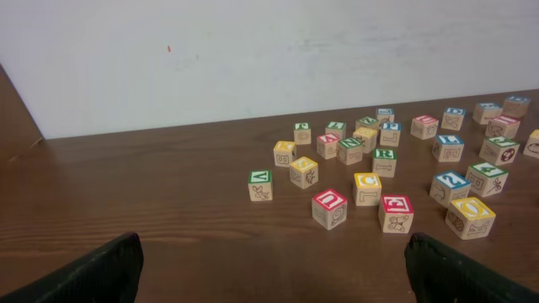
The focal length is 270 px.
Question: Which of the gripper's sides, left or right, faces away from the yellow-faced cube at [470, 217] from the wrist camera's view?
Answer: left

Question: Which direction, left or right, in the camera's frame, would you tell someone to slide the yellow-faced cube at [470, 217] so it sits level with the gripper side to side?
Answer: left

